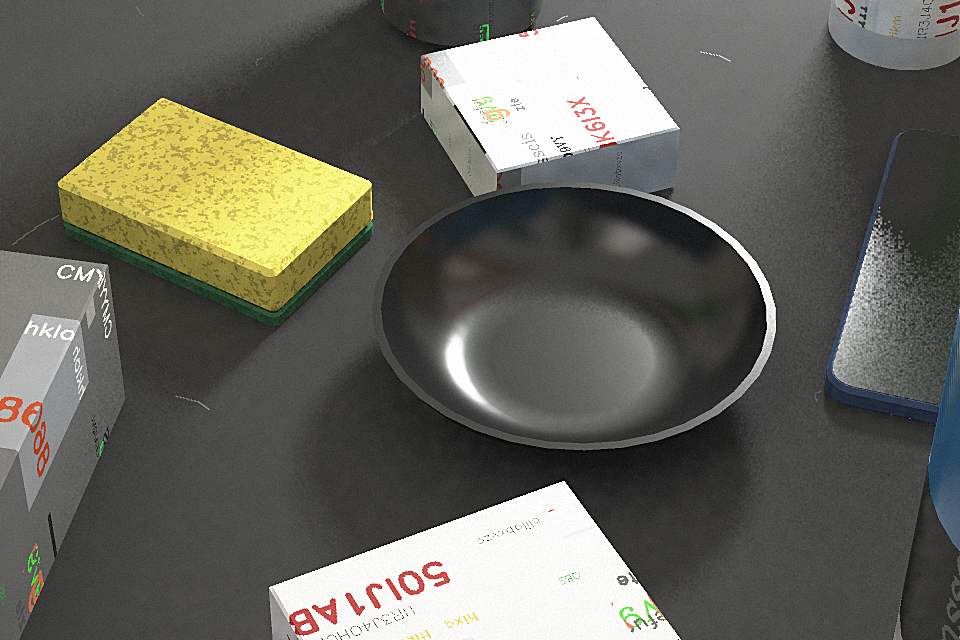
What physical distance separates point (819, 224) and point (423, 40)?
0.590 ft

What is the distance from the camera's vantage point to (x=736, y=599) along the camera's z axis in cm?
70.2

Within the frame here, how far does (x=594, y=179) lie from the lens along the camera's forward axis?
2.733 ft

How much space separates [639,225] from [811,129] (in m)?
0.109

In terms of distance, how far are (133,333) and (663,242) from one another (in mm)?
186

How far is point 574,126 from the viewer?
83.2cm

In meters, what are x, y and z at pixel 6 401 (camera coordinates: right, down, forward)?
(-0.139, 0.024, 0.677)

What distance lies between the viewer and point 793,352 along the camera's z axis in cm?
78.5

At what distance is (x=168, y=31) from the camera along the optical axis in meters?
0.923

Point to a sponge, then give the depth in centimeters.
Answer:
(217, 210), 79.9 centimeters

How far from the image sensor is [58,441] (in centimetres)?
69.8

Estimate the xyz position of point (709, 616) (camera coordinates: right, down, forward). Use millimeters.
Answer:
(69, 90, 697)

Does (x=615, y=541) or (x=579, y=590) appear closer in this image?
(x=579, y=590)

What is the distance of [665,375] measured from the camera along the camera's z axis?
770 millimetres

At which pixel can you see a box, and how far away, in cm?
(548, 112), 83.9 cm

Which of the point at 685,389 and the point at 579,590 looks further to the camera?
the point at 685,389

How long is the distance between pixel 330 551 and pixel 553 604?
0.458 ft

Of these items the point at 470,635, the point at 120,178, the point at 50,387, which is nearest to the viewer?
the point at 470,635

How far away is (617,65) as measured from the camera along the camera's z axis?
861 millimetres
